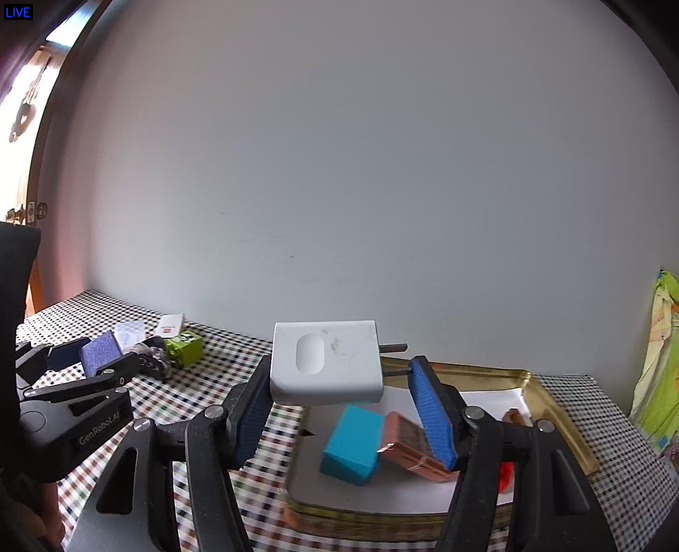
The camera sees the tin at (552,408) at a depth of 20.9 cm.
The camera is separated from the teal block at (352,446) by 17.5 cm.
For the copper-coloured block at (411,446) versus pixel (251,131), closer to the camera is the copper-coloured block at (411,446).
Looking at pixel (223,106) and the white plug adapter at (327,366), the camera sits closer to the white plug adapter at (327,366).
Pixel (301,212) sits 33.7 cm from the camera.
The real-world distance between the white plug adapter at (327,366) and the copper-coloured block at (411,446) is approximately 12.9 cm.
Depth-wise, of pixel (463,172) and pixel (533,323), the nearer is pixel (463,172).
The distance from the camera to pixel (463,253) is 32.6 cm.
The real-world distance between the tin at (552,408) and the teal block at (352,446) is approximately 24.3 cm.
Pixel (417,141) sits 29.0 cm from the camera.
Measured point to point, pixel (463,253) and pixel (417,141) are 16.2 cm apart.
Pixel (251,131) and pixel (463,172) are 30.1 cm apart.
